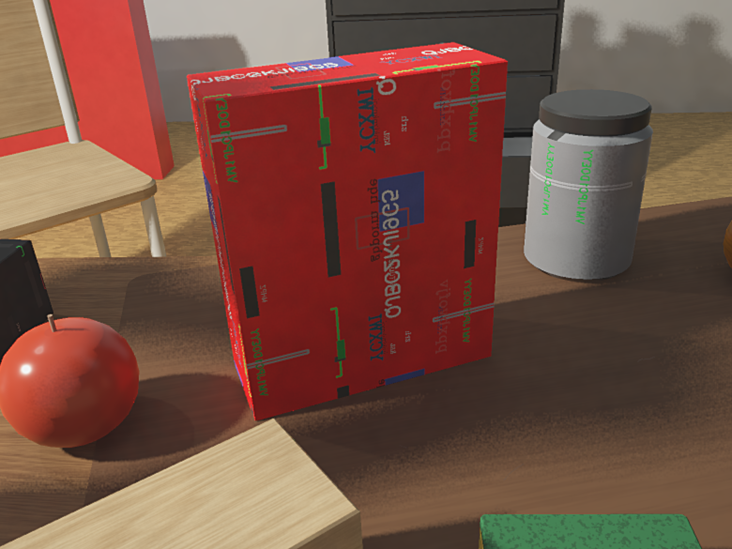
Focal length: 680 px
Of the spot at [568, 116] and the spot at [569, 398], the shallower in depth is the spot at [569, 398].
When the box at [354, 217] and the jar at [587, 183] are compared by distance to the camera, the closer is the box.
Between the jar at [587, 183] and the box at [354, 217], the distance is 212 millimeters.
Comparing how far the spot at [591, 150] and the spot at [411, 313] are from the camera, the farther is the spot at [591, 150].
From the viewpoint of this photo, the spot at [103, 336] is 389 millimeters away.
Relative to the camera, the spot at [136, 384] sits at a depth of 401 millimeters.
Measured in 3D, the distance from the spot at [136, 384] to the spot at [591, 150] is 345 millimeters.
